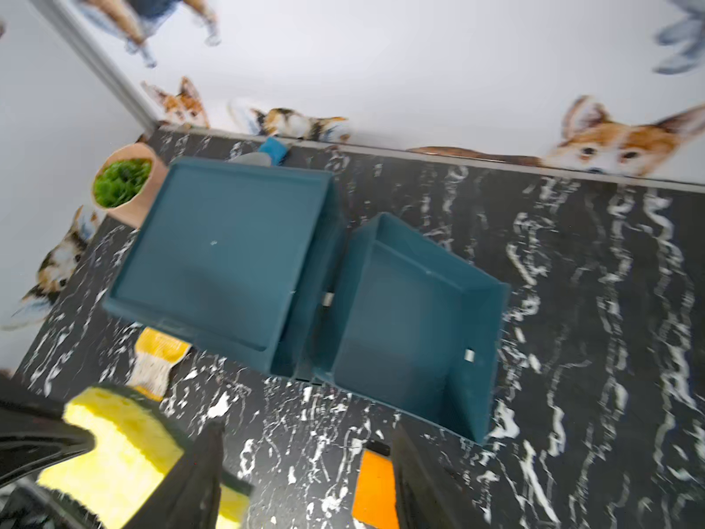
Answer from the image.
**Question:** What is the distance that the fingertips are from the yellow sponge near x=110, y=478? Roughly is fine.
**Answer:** 13 centimeters

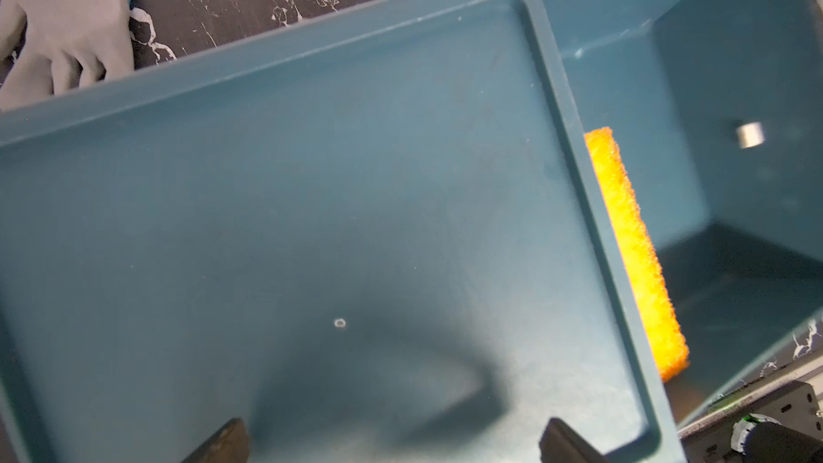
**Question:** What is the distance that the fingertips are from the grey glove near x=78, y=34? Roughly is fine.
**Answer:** 42 centimeters

